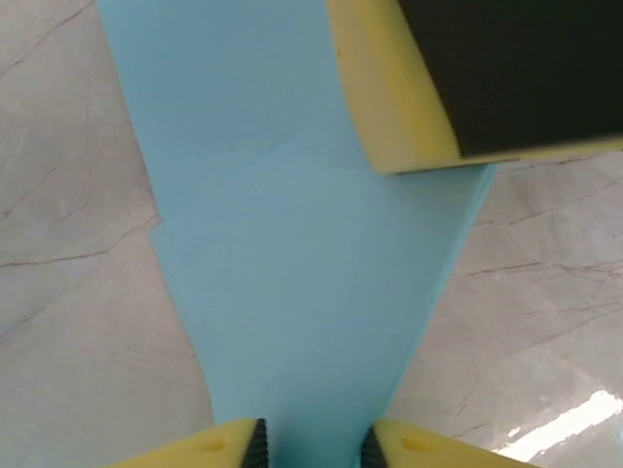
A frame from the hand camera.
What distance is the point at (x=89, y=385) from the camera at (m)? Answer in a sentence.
The point at (x=89, y=385) lies at roughly 0.109 m from the camera.
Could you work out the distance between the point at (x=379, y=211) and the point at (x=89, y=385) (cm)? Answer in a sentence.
The point at (x=379, y=211) and the point at (x=89, y=385) sit about 7.7 cm from each other.
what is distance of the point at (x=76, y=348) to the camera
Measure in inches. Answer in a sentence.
The z-distance from the camera to the point at (x=76, y=348) is 4.3 in.
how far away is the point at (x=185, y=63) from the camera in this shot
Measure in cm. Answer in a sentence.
The range from the camera to the point at (x=185, y=63) is 11.7 cm.
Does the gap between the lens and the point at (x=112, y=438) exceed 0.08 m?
Yes
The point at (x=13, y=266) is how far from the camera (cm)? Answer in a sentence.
Along the camera's viewing axis, the point at (x=13, y=266) is 11.3 cm out.
